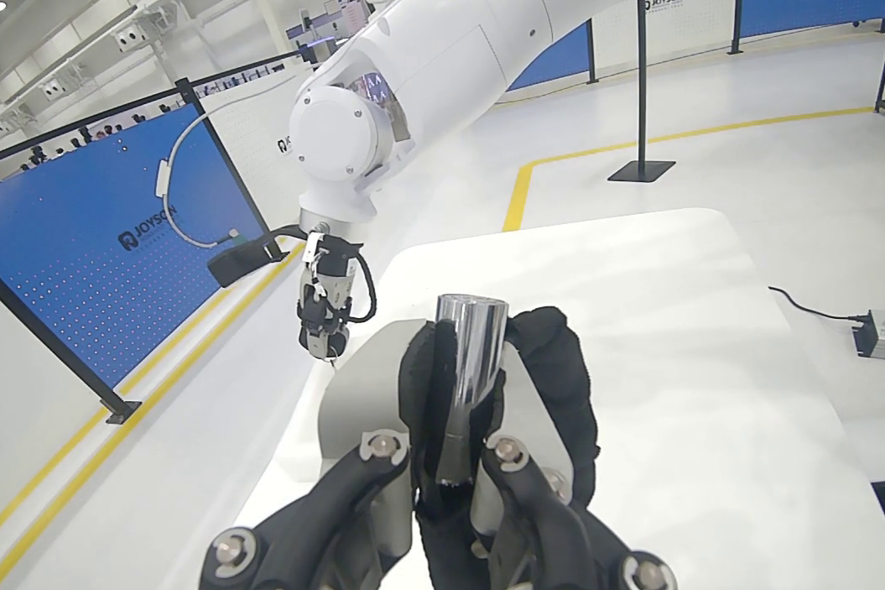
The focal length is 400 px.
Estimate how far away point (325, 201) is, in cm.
37.4
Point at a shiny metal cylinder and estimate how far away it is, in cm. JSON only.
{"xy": [473, 321], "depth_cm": 10.5}
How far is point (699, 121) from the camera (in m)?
2.660
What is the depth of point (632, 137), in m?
2.764
